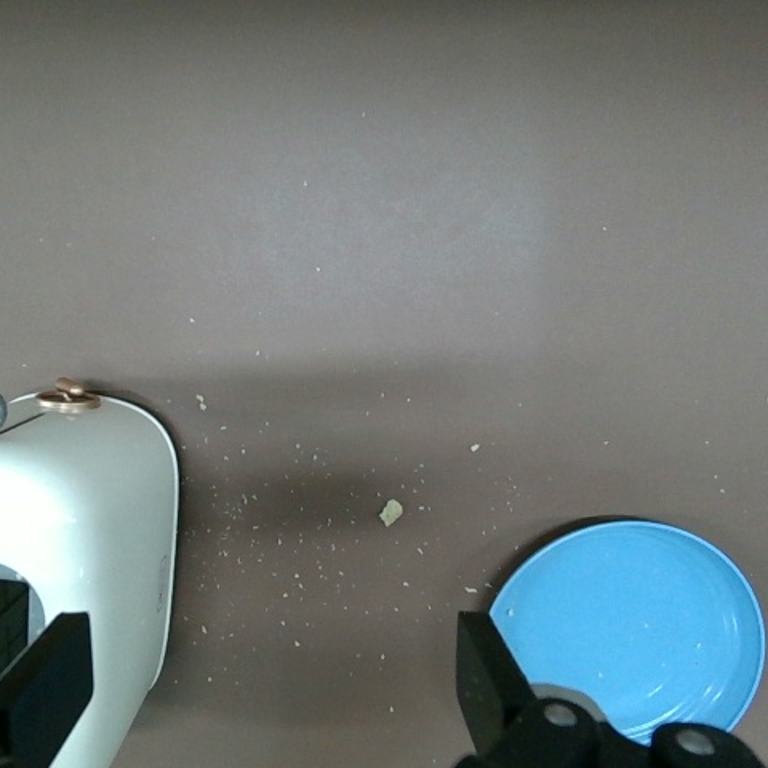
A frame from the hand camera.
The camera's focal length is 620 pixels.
Query: Starting from the middle of the photo, should the arm slide left or right to avoid the toaster?
a: left
b: right
Result: b
Query: To push the toaster aside, should the gripper travel along the left or right part of the frame?
a: right
b: left
Result: b
